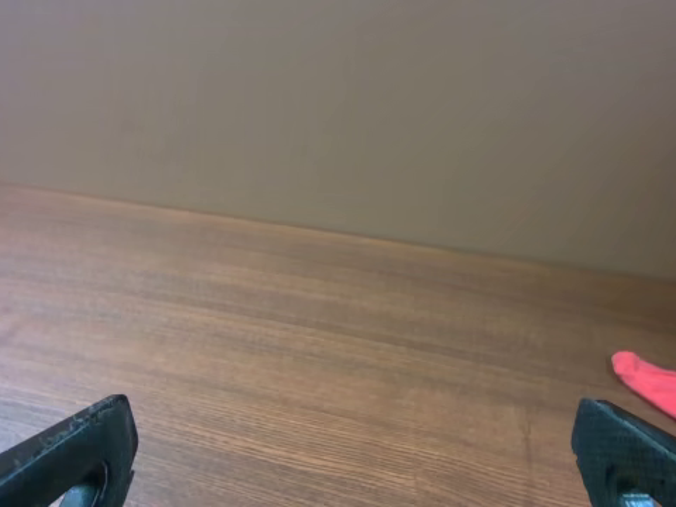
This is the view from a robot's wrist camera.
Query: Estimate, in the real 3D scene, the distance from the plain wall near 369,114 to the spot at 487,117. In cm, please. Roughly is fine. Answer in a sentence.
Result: They're about 14 cm apart.
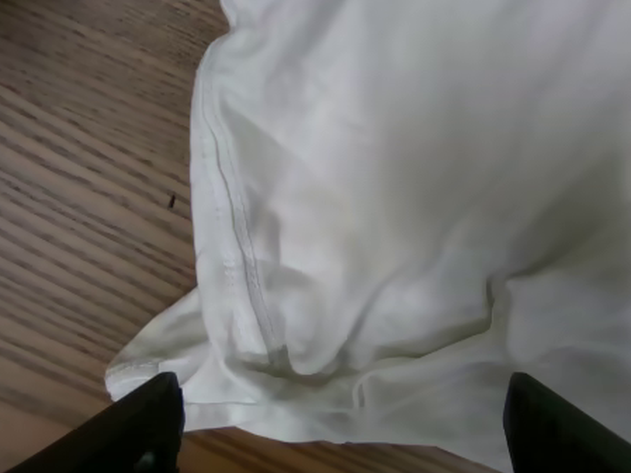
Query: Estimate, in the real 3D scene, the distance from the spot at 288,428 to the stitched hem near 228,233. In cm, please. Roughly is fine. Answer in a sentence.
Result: They're about 8 cm apart.
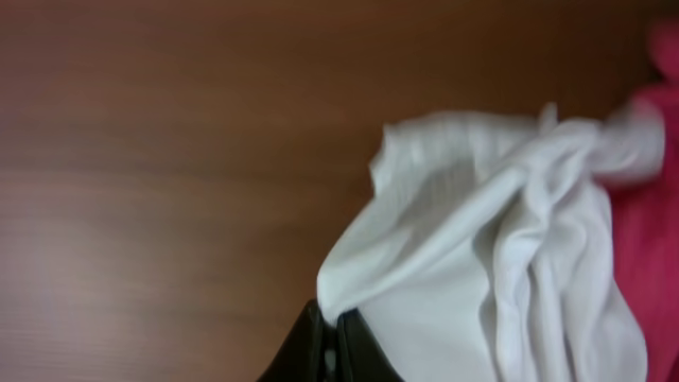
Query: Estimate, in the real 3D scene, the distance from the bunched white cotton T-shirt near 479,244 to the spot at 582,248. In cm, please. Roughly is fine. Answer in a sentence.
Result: They're about 6 cm apart.
